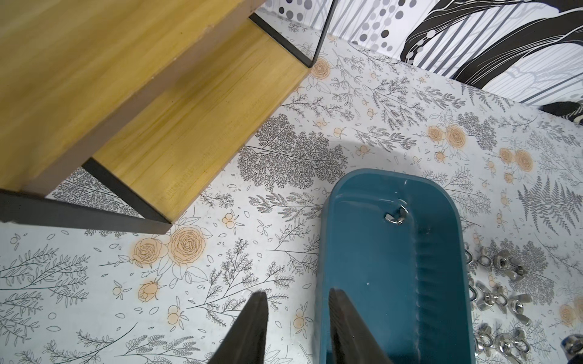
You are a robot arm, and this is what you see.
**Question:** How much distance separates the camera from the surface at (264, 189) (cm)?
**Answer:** 26.7 cm

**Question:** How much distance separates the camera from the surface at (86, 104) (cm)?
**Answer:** 8.6 cm

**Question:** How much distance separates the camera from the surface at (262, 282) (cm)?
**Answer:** 24.3 cm

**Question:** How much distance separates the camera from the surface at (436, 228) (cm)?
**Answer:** 26.3 cm

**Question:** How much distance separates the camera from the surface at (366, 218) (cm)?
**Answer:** 28.2 cm

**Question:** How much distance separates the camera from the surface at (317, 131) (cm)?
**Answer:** 30.0 cm

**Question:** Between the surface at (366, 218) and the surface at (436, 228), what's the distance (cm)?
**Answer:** 8.6 cm

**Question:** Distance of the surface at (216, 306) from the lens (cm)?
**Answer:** 22.9 cm

